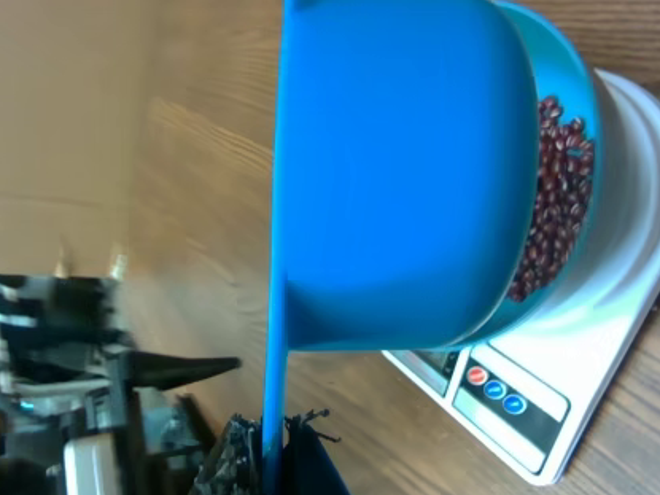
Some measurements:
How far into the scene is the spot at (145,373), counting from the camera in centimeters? 33.4
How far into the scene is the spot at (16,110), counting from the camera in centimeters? 80.7
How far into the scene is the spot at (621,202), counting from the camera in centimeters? 22.3
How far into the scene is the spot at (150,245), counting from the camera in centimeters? 87.0
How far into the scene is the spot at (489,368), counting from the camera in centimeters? 32.2
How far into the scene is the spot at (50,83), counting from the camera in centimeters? 81.9
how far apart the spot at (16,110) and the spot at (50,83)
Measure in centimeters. 7.0
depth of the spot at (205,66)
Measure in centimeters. 72.9
